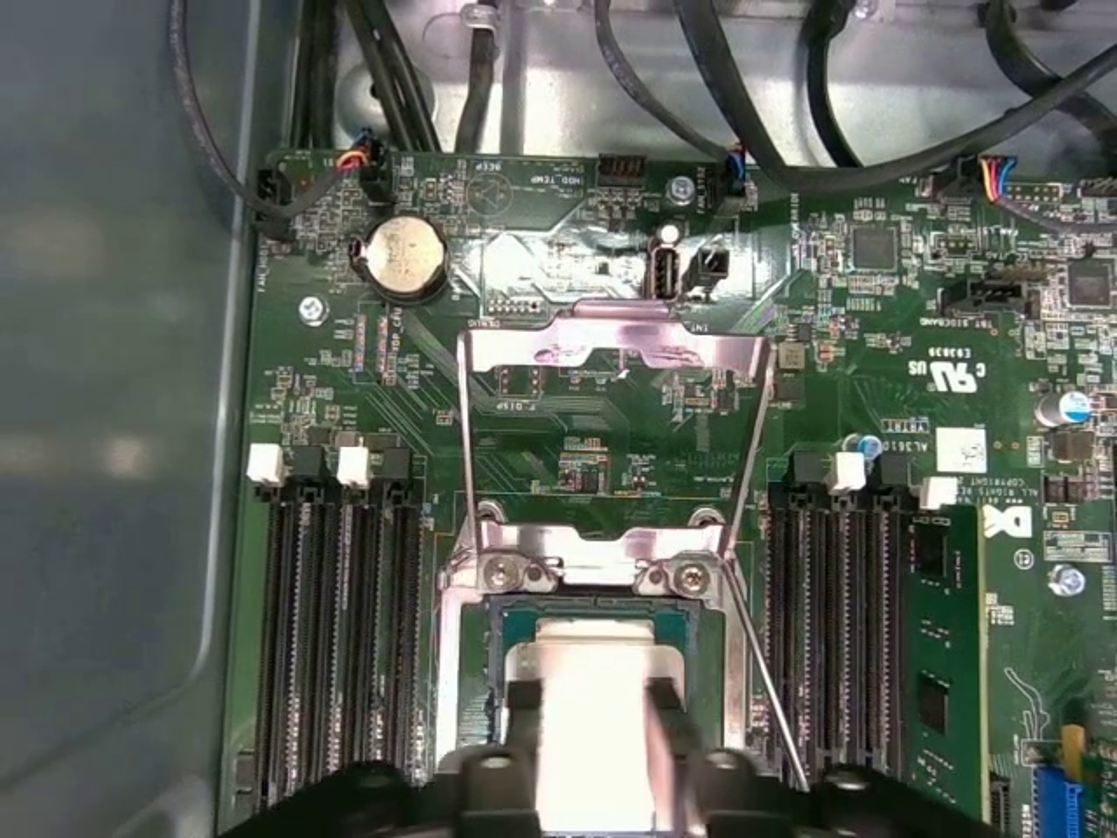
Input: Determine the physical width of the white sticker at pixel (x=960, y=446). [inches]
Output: 0.5
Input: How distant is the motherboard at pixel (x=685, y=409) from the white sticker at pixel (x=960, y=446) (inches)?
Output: 2.9
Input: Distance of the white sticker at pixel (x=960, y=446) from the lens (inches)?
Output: 7.0
